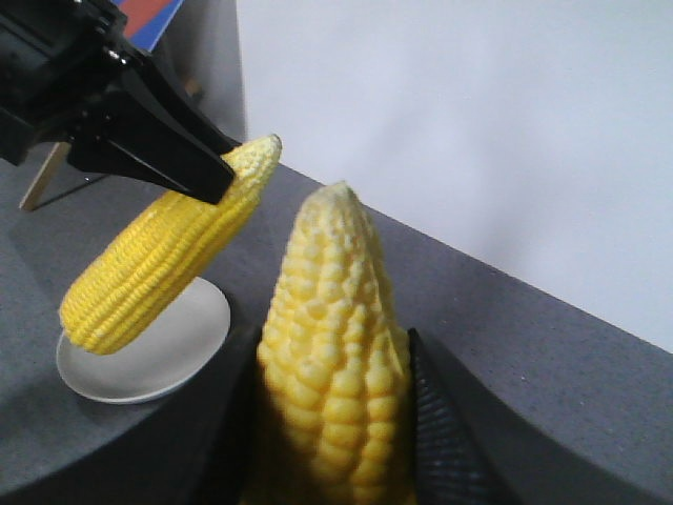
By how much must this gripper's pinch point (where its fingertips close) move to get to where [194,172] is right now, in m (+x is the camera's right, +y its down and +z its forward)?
(-0.077, -0.065, 0.161)

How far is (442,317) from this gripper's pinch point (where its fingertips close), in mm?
581

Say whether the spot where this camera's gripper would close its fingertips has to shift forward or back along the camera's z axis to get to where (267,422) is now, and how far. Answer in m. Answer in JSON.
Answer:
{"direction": "back", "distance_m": 0.021}

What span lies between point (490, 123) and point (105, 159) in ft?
1.679

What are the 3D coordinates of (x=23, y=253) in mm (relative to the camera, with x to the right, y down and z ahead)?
(-482, 26, 807)

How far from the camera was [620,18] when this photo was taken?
52.0 cm

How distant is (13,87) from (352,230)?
19.5 cm

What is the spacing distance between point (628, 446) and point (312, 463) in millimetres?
557

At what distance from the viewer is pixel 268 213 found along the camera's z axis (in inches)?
34.32

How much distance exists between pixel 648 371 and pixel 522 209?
23.5cm

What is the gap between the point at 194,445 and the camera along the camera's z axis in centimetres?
7.1

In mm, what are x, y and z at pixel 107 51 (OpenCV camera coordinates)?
(-118, -95, 269)

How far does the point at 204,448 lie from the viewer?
0.231 ft

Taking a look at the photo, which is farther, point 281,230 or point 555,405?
point 281,230

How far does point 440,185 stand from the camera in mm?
759

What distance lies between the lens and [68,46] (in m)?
0.242

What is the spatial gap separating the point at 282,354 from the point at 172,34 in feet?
3.468

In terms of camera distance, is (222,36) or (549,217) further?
(222,36)

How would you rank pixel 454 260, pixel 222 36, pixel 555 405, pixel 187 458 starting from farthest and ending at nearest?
1. pixel 222 36
2. pixel 454 260
3. pixel 555 405
4. pixel 187 458

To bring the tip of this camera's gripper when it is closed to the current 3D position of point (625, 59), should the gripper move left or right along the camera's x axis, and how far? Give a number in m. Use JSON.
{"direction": "right", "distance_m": 0.288}

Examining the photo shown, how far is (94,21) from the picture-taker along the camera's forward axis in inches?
10.01

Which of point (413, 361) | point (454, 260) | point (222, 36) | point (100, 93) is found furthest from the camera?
point (222, 36)

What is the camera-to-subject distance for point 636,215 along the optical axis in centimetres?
57.9

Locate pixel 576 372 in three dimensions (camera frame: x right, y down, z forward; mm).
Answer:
(274, 158, 608)

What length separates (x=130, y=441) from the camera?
0.072m

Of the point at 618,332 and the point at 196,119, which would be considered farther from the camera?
the point at 618,332

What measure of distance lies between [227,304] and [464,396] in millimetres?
621
